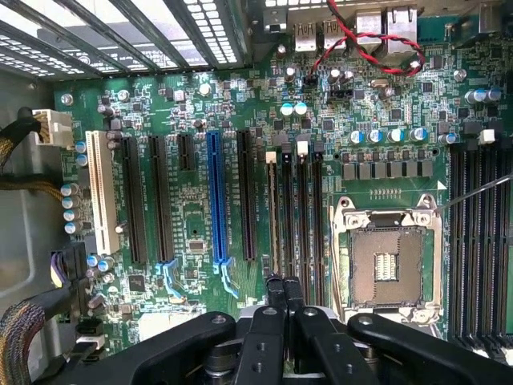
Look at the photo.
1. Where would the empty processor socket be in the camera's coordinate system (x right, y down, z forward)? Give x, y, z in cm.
(9.3, 4.9, 22.2)
